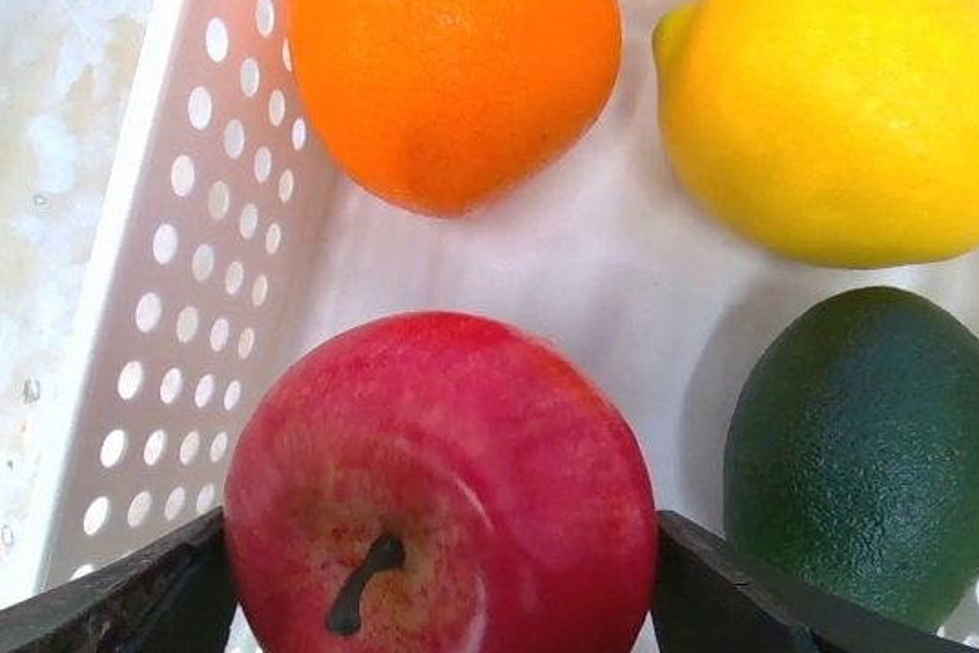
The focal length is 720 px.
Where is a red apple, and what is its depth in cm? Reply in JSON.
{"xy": [440, 520], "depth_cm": 10.5}
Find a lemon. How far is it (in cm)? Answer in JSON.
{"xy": [850, 123], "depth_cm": 14.2}
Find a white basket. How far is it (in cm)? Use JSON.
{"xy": [237, 250], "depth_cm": 17.8}
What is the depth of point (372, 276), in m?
0.215
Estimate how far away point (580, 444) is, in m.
0.109
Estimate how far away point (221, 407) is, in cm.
19.1
